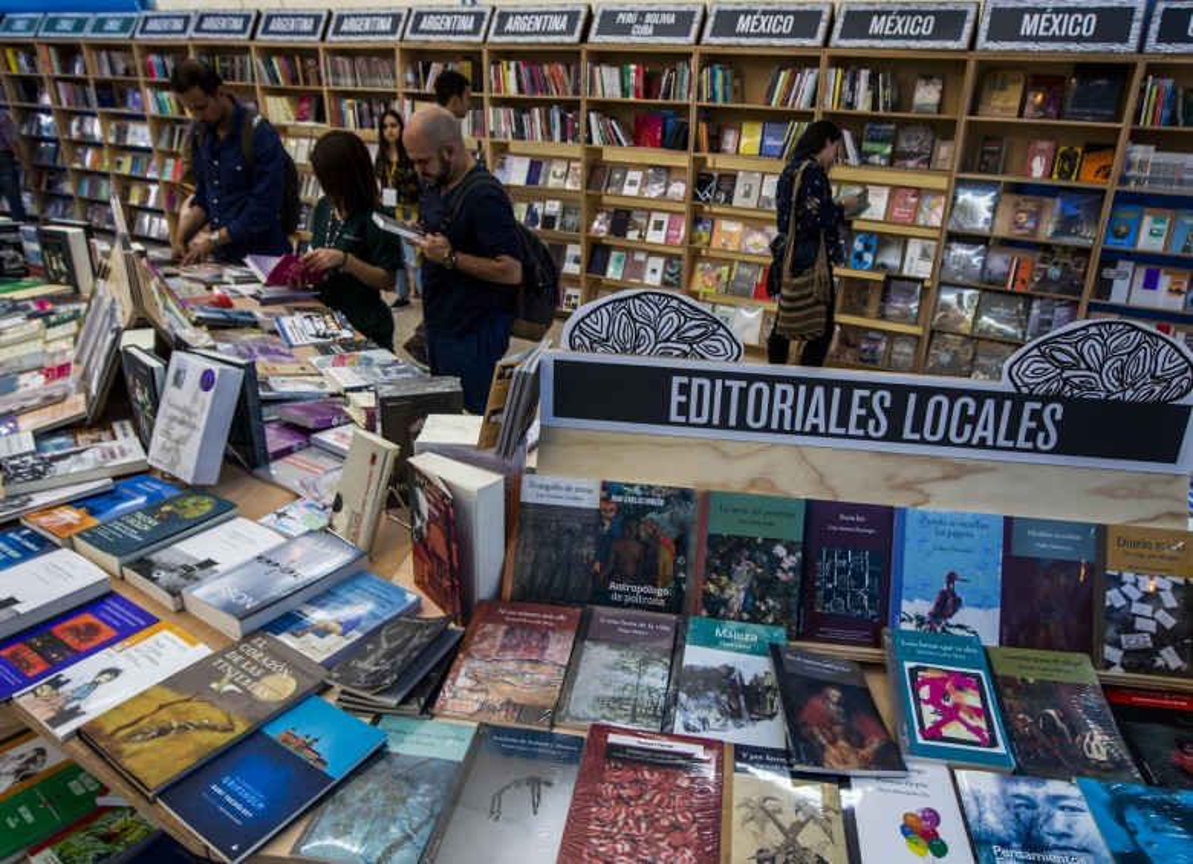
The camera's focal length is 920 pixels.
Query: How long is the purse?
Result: Roughly 0.7 metres at its longest.
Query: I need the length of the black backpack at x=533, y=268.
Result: close to 0.6 metres
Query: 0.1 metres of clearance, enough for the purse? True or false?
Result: False.
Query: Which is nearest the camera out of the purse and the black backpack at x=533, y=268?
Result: The black backpack is the nearer one.
